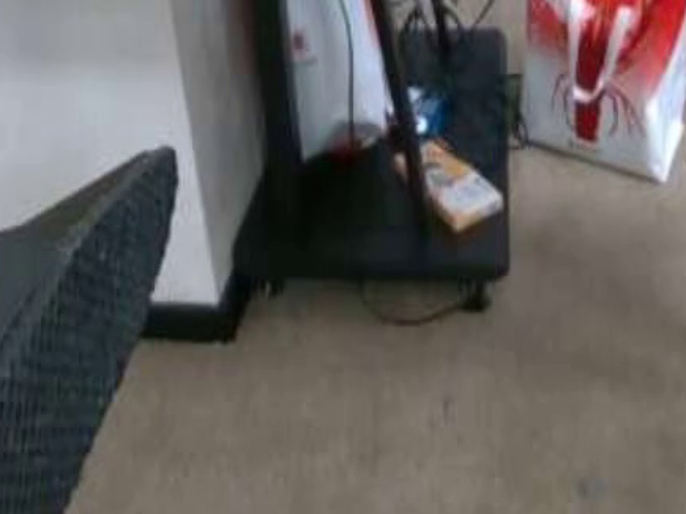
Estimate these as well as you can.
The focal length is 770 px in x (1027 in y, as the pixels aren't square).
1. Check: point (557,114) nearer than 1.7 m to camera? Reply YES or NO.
YES
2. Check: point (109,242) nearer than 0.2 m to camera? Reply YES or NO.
YES
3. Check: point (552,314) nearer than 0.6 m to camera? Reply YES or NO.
NO
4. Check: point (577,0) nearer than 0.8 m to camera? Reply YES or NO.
NO
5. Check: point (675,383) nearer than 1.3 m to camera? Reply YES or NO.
YES
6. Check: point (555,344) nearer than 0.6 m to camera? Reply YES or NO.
NO
